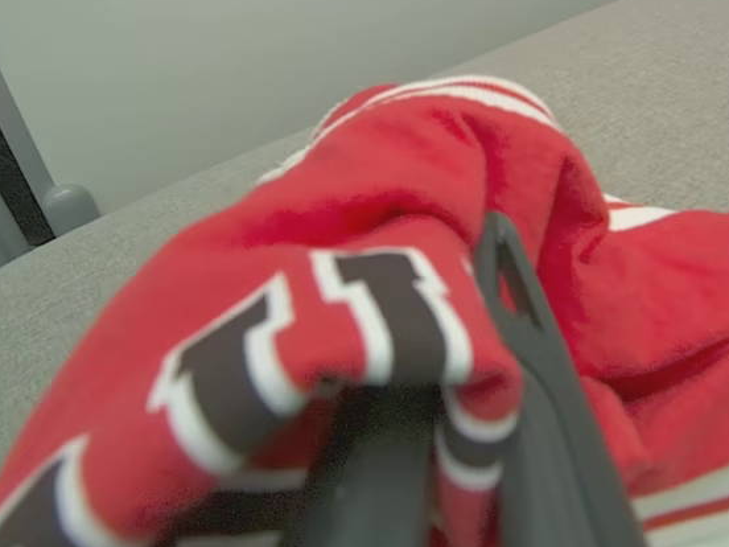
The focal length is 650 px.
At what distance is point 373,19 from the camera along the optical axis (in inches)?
27.43

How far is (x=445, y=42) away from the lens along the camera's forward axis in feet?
2.530

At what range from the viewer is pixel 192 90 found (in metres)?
0.628

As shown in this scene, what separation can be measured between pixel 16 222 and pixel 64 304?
1.113 feet

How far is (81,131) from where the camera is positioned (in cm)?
59.5

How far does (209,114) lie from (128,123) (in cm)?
7.5

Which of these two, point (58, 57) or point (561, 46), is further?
point (58, 57)

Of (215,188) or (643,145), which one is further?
(215,188)

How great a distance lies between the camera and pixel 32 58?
0.540 metres

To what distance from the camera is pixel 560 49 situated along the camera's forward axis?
436mm

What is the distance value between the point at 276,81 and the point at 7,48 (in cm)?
23.7

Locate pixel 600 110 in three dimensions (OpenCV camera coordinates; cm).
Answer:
(13.4, -9.3, 34.9)

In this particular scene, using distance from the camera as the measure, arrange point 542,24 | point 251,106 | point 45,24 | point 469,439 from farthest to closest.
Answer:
point 542,24, point 251,106, point 45,24, point 469,439

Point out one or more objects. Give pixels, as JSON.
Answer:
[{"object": "clothing", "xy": [687, 308]}]

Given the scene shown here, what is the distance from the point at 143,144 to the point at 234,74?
0.355 ft

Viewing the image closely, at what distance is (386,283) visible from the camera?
0.072 meters

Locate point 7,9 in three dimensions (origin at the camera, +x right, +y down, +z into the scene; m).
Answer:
(-0.272, -0.202, 0.511)

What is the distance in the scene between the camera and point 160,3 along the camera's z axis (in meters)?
0.567
